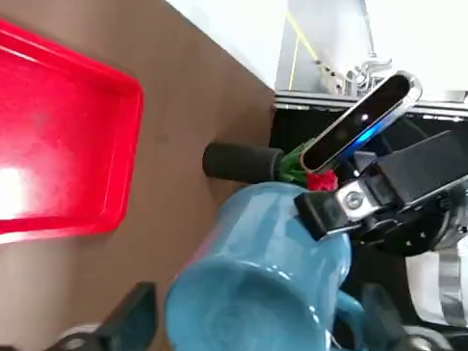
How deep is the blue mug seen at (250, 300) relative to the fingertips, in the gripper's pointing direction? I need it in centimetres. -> I'd say 1.5 centimetres.
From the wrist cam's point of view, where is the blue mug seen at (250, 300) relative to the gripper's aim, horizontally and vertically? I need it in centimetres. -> 0.6 centimetres to the left and 1.2 centimetres down in the end effector's frame.
